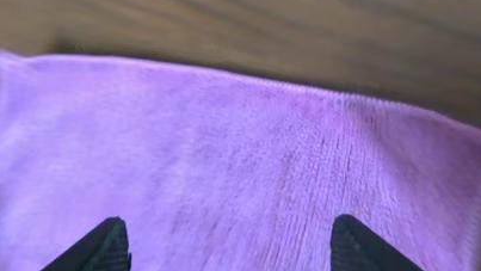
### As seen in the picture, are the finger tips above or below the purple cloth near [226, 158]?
below

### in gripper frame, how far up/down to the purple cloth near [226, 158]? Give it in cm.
down 5.2

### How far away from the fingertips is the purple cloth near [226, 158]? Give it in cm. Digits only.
13.1

